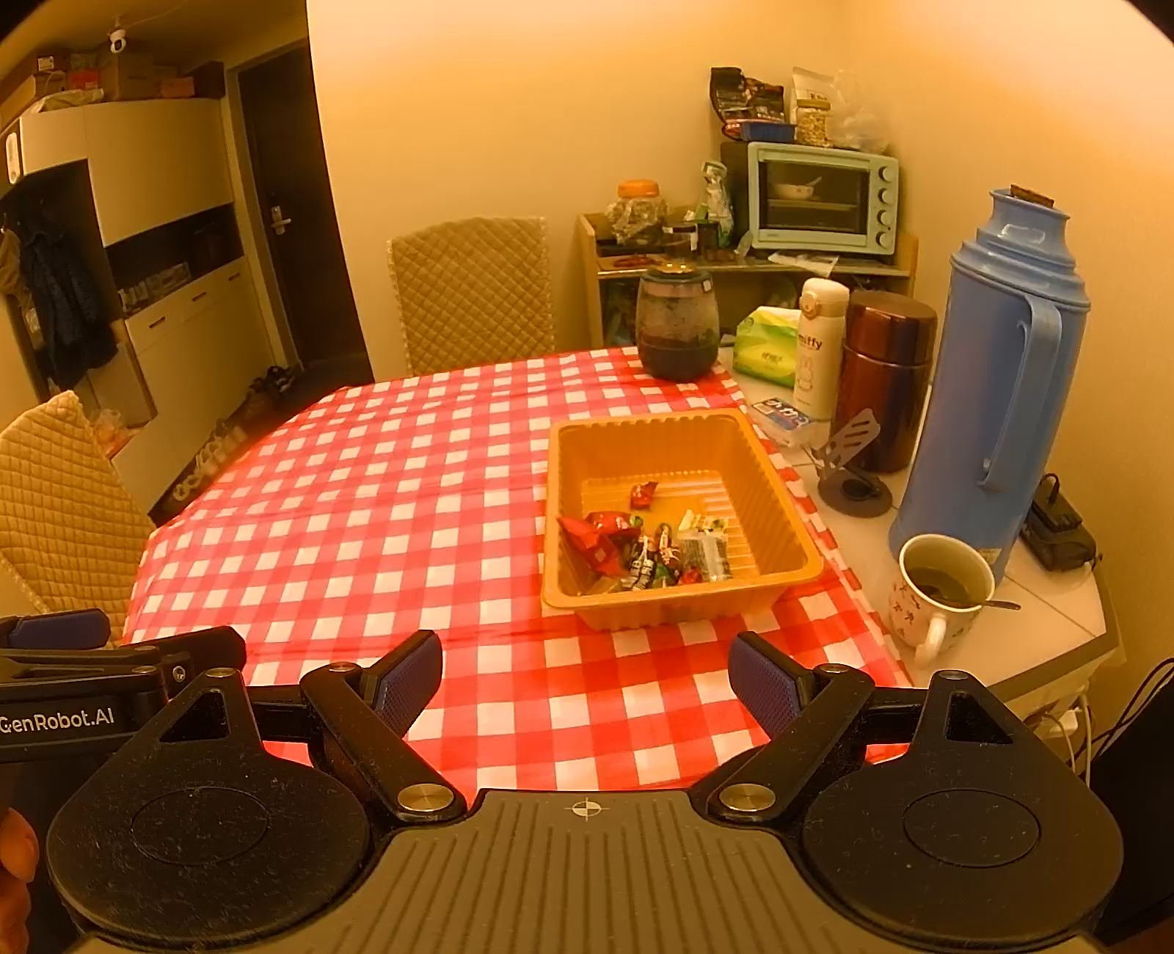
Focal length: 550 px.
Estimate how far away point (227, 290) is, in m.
2.459
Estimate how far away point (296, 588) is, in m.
0.515
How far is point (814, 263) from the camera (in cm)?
123.8
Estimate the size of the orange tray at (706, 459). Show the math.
Actual span ≈ 21.5 cm
Opposite edges: (545, 528), (795, 509)
Span in pixels = sqrt((795 - 545)^2 + (528 - 509)^2) = 251 px
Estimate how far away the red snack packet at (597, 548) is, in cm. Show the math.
Actual span ≈ 6.5 cm
Opposite edges: (571, 518), (620, 575)
Span in pixels = sqrt((620 - 571)^2 + (575 - 518)^2) = 75 px
Distance from the camera = focal length * actual span / span in pixels = 550 * 6.5 / 75 = 47.7 cm
